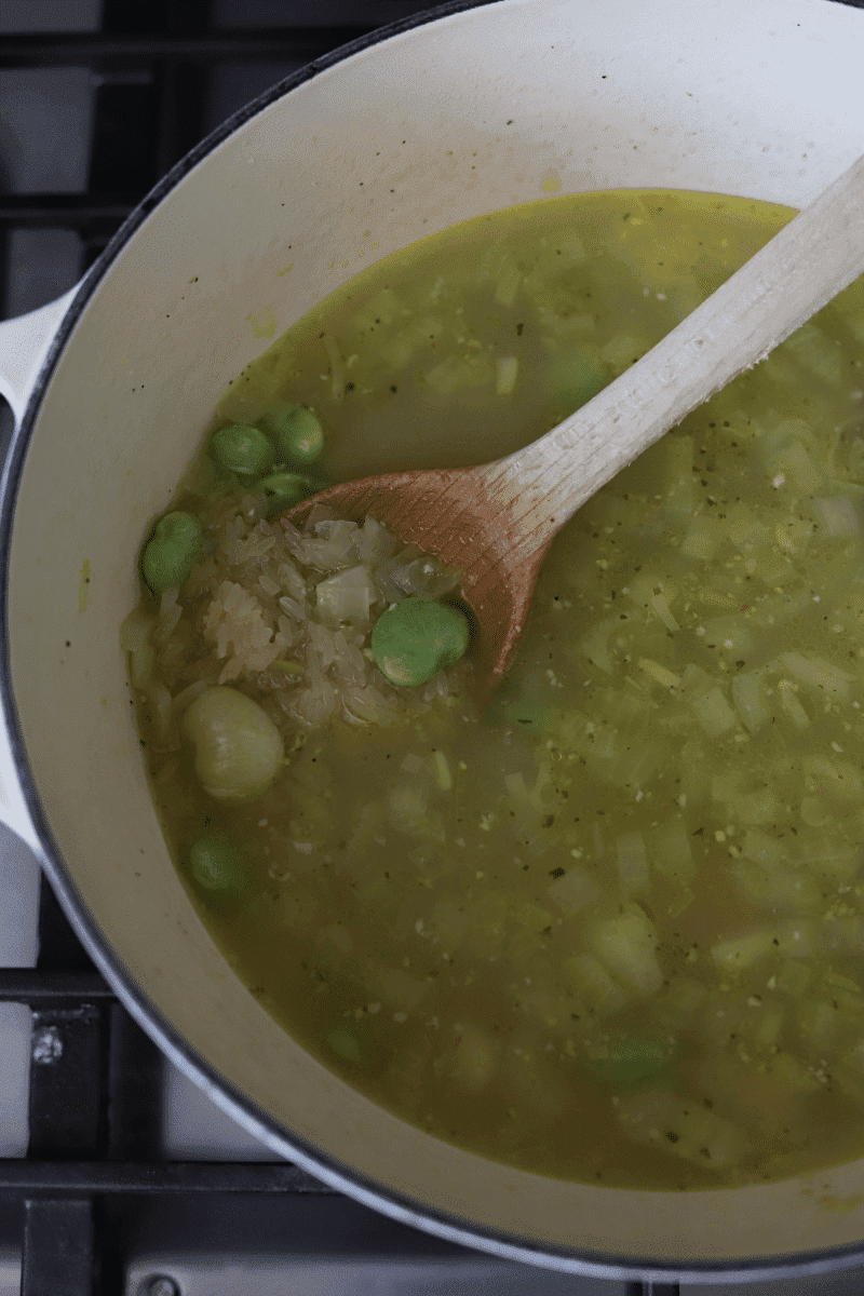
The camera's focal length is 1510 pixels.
[request] How far apart, point to point, are the lima bean seen at (232,744) and the spot at pixel (69,989) in cm? Just the number.
[reply] 5.9
[request] If I'm looking through this camera, how far away is the lima bean seen at (232,744) in cm? Just the number.
[reply] 31.5
[request] How far is the spot at pixel (693,45) from me, looking through this camera in cm? Just the number.
[reply] 32.7
[request] Need depth of the spot at pixel (219,563) from the camera. (Unit: cm) Just the number.
[reply] 32.9
[request] how far is the spot at pixel (693,45) from the spot at pixel (464,407) in real life
(Unit: cm) Just the number.
[reply] 9.2
[request] How far away from the viewer does the spot at pixel (464,407) sit in cm? Just the number.
[reply] 34.2
